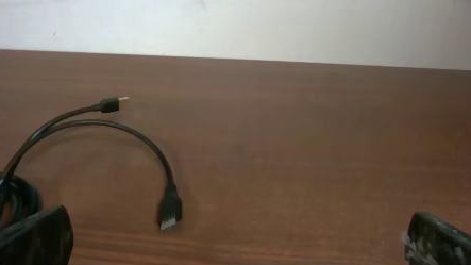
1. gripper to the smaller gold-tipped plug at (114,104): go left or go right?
Left
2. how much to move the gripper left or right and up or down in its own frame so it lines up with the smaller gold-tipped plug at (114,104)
Left 16.9 cm; down 11.6 cm
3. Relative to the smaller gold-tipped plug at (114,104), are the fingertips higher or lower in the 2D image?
Lower
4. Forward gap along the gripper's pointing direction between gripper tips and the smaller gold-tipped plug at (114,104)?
Approx. 33.9 cm
